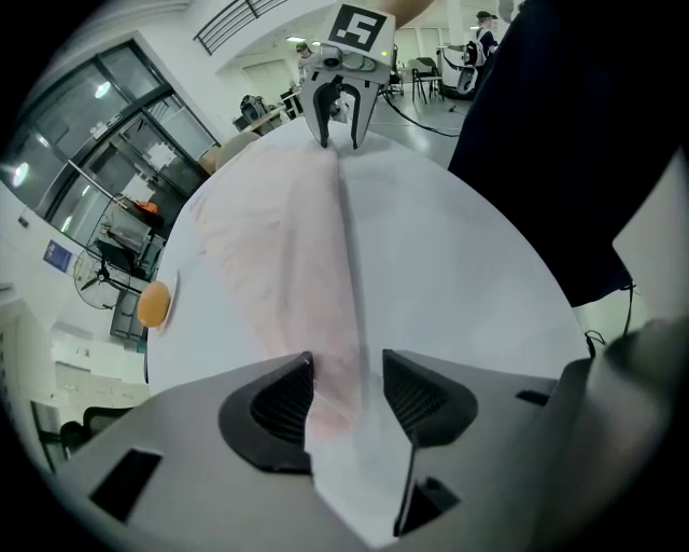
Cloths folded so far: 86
Query: depth from camera for the point near (x=322, y=322)
Result: 13.1 centimetres.
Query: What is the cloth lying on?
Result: It is lying on a smooth white tabletop.
Query: Check which of the surface at (x=222, y=357) and the surface at (x=402, y=319) is farther from the camera.
Result: The surface at (x=222, y=357).
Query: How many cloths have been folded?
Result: 86 cloths
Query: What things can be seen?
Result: There are gripper jaws, a pale pink cloth, a rounded orange object, a fan, chairs and a few people in view.
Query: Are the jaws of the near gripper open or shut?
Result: The near gripper's jaws are open.
